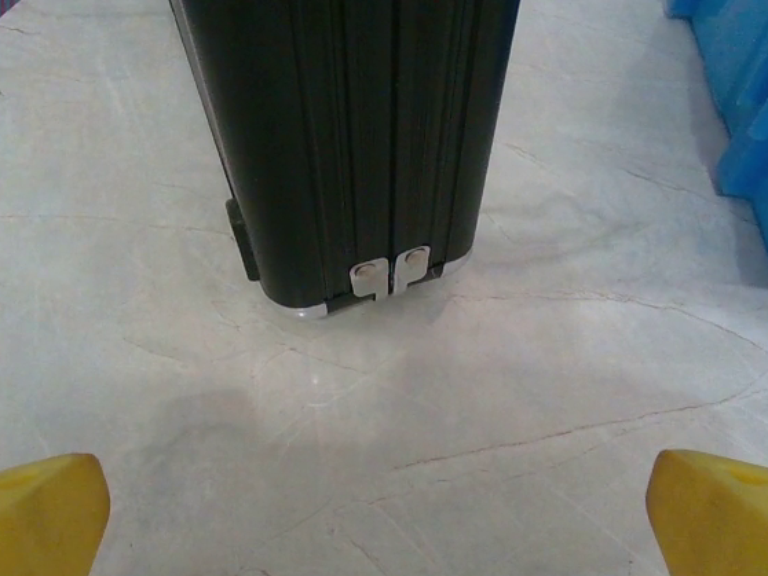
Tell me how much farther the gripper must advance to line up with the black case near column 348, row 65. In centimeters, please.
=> 3.7 centimeters or so.
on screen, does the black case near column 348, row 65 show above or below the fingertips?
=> In the image, the black case near column 348, row 65 is above the fingertips.
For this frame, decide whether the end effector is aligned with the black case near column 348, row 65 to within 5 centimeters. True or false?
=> false
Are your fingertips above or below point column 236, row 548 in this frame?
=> In the frame, the fingertips are above point column 236, row 548.
